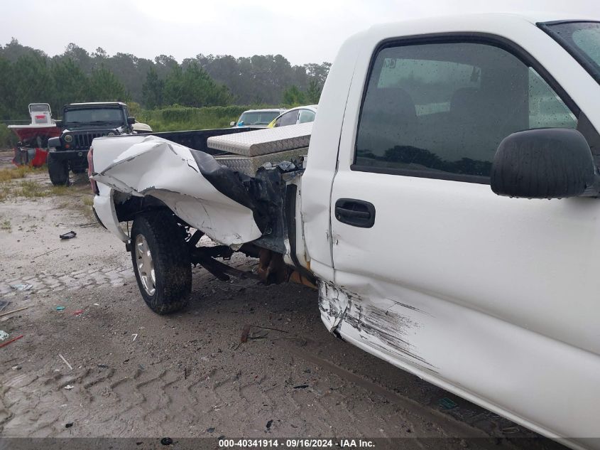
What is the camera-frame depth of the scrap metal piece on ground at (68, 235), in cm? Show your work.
Edges: (59, 238), (76, 232)
Physical size parallel to the image plane: about 24.6 cm
Size in the image = sqrt((76 - 59)^2 + (238 - 232)^2) = 18 px
Focal length: about 490 px
Distance from the camera = focal length * physical size / size in the image = 490 * 24.6 / 18 = 669.7 cm
